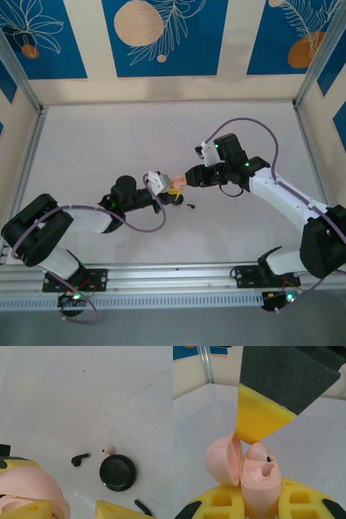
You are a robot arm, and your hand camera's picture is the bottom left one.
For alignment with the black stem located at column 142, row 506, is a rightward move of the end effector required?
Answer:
Yes
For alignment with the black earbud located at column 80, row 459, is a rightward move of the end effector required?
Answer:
Yes
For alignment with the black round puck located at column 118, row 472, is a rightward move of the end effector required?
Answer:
Yes
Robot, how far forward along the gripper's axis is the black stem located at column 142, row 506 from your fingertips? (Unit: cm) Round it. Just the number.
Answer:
8
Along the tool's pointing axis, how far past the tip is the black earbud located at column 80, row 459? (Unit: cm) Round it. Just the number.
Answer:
16
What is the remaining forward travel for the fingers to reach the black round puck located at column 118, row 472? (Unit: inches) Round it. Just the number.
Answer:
4
